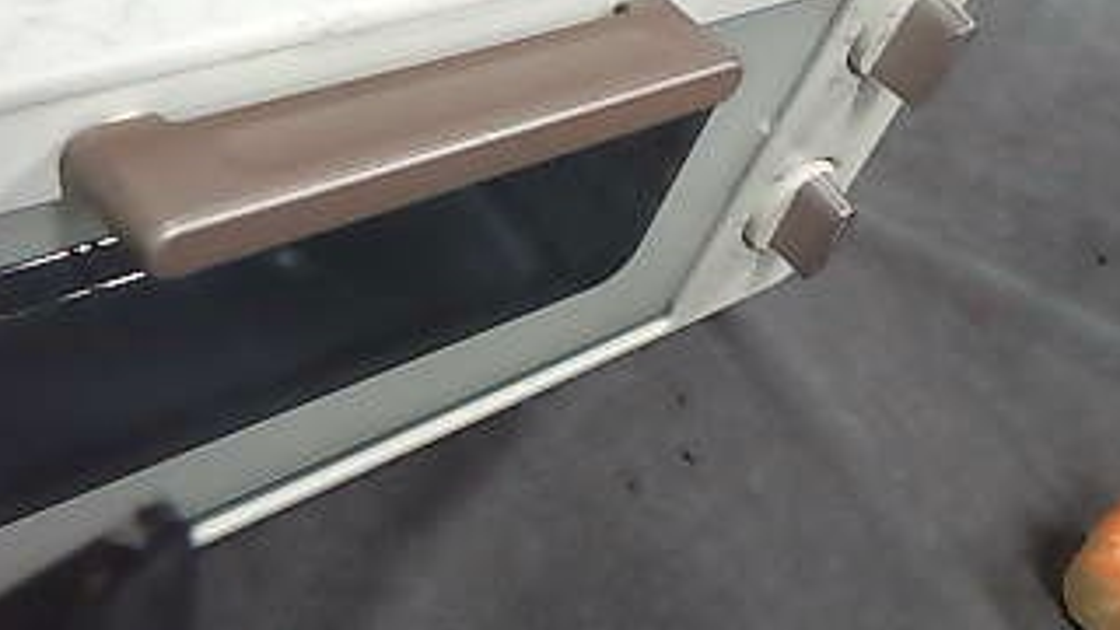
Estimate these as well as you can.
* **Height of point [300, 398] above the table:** 6.5 cm.
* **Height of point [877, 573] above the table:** 0.0 cm.
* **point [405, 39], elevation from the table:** 19.6 cm.
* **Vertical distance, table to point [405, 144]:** 19.2 cm.
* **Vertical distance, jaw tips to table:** 28.4 cm.
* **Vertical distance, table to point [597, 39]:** 19.2 cm.
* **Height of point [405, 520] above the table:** 0.0 cm.
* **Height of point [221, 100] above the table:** 19.0 cm.
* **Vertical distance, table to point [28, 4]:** 20.4 cm.
